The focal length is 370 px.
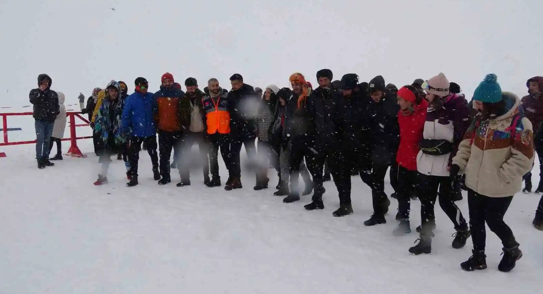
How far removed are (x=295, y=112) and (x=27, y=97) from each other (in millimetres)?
57074

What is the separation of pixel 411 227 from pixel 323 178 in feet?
8.94

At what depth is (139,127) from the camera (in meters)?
6.72

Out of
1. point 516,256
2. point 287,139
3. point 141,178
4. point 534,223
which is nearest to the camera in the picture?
point 516,256

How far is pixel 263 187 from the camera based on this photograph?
6834 millimetres

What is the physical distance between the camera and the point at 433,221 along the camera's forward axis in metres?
4.04

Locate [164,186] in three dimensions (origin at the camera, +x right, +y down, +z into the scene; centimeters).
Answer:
(-198, 73, 690)

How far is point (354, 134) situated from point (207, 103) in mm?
2914

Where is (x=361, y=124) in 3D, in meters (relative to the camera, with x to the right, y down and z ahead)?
(1.17, -0.30, 4.81)

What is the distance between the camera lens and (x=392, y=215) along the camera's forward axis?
5238mm

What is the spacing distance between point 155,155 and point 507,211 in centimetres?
598

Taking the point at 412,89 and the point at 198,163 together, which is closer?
the point at 412,89

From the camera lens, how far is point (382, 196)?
490 cm

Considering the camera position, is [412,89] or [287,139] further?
[287,139]

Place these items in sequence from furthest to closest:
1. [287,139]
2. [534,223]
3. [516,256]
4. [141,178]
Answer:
1. [141,178]
2. [287,139]
3. [534,223]
4. [516,256]

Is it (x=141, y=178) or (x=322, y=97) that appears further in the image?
(x=141, y=178)

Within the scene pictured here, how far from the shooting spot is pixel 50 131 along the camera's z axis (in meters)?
8.46

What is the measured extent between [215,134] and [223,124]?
0.27 meters

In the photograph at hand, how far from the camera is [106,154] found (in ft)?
22.7

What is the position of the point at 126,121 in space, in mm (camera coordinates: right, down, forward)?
(-2626, -463, 6696)

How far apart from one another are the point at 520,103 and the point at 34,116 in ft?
29.6

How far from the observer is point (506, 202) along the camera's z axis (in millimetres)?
3350

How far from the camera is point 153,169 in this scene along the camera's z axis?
7.34 meters
